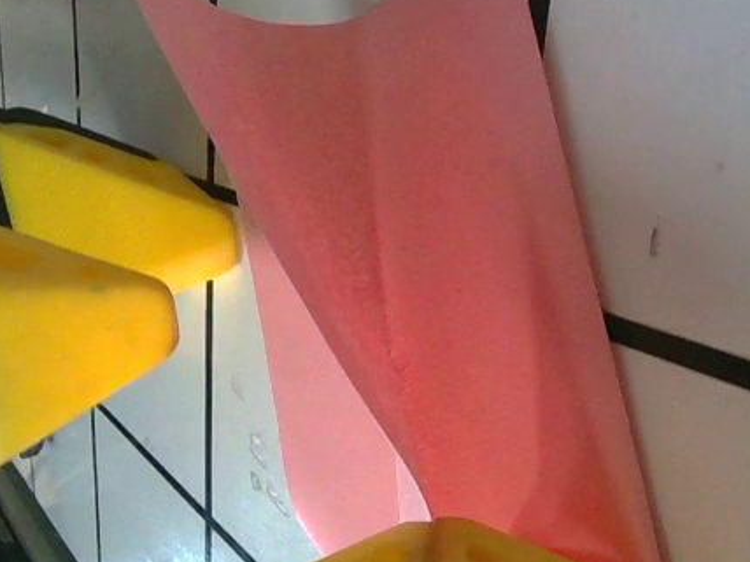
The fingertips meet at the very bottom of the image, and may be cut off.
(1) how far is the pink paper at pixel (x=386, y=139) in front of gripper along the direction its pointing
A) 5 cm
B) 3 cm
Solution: A
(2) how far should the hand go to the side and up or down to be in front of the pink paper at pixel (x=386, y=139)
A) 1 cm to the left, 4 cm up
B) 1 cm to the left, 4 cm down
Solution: A
